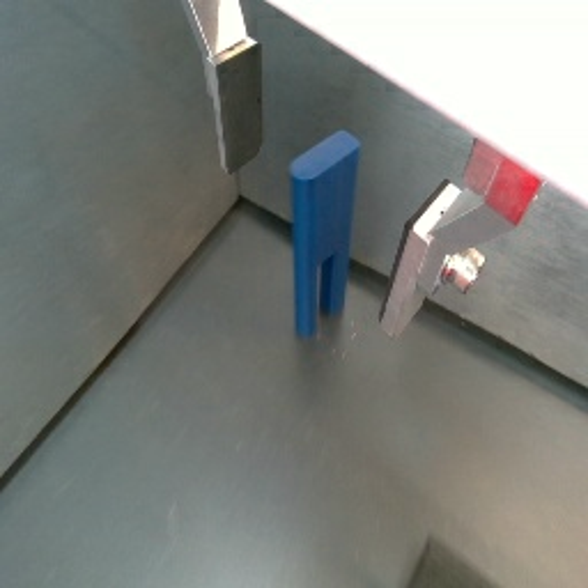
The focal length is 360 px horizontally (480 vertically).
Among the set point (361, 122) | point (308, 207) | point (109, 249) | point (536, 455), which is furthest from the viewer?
point (361, 122)

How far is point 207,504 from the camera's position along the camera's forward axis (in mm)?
200

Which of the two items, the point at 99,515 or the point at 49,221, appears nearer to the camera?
the point at 99,515

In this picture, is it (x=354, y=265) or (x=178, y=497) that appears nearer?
(x=178, y=497)

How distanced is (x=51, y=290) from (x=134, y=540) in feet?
0.41

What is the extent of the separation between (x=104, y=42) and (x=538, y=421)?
34.2cm

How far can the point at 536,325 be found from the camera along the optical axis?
0.733 feet

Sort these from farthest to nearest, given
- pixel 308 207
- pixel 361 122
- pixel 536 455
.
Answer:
pixel 361 122
pixel 536 455
pixel 308 207

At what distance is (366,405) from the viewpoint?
225 millimetres

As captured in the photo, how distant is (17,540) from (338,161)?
229mm

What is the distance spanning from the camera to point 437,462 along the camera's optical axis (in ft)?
0.68

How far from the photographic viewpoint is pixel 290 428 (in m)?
0.22

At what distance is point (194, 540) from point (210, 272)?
146mm

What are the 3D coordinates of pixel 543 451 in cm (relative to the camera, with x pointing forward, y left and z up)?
(20.7, -14.9, -6.8)

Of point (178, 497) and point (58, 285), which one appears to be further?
point (58, 285)

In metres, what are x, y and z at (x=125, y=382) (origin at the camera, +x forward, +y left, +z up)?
(0.238, 0.108, -0.043)

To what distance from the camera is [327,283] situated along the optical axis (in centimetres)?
24.5

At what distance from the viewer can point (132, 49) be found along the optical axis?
263 millimetres

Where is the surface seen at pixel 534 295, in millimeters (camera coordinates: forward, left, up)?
(224, -155, 1)

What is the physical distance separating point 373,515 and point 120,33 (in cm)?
29.4

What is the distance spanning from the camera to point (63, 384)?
22.3cm

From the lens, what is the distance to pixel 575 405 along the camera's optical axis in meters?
0.22

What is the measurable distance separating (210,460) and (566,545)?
192 mm
